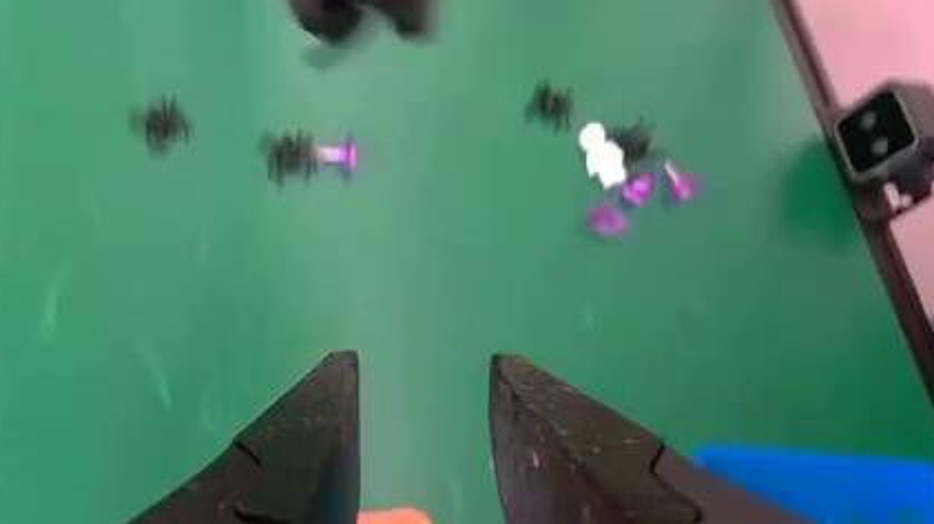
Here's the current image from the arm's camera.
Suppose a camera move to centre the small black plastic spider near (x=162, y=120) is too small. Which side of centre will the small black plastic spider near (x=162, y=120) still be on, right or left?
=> left
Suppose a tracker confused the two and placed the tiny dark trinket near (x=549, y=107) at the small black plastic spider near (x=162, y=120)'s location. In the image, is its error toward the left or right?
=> left
